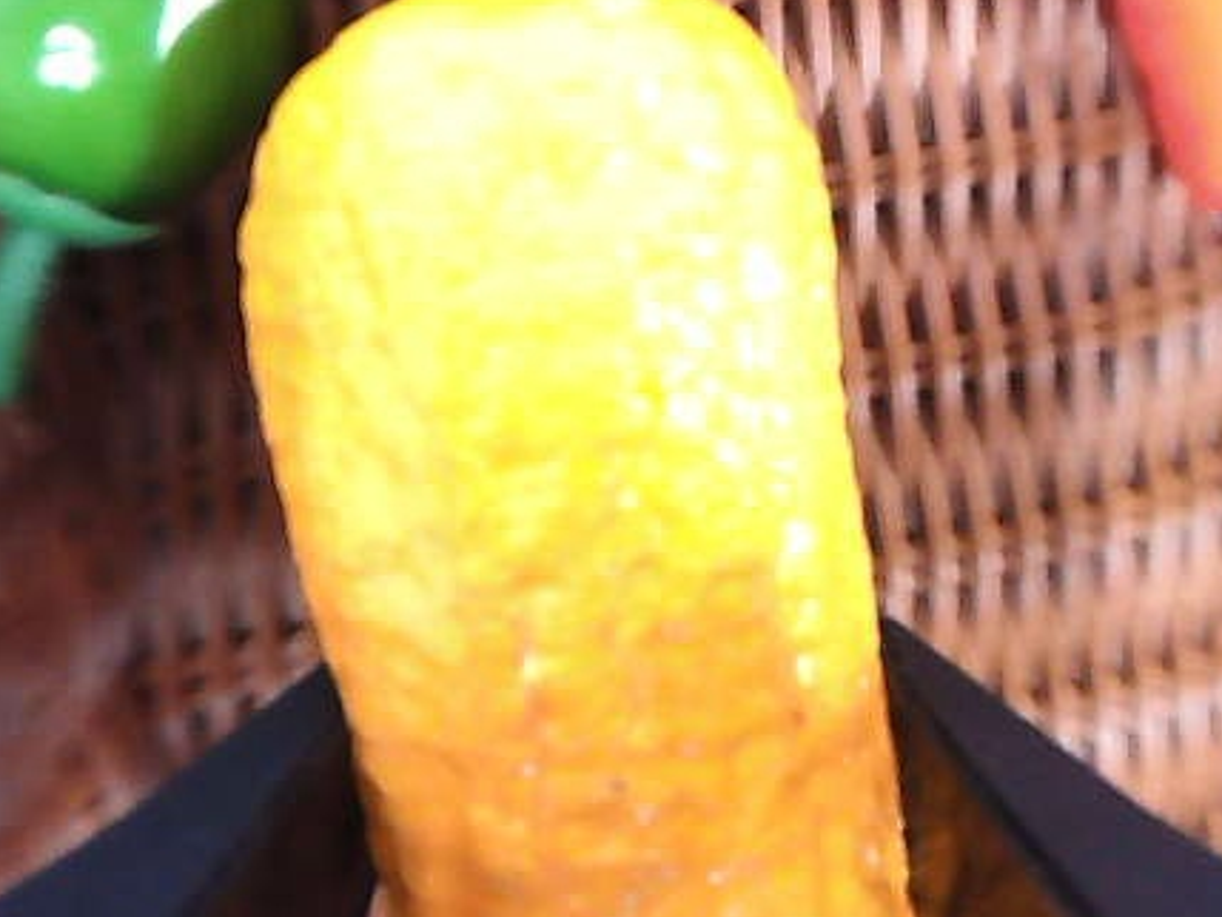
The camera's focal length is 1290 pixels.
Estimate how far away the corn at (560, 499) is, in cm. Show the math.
Physical size: about 4.1 cm
Edge pixels: (292, 534), (851, 462)
Apparent size = sqrt((851 - 292)^2 + (534 - 462)^2) = 564 px
Distance = focal length * physical size / apparent size = 1290 * 4.1 / 564 = 9.4 cm
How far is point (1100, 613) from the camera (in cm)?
15.0
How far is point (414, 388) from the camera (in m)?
0.086
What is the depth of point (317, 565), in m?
0.094
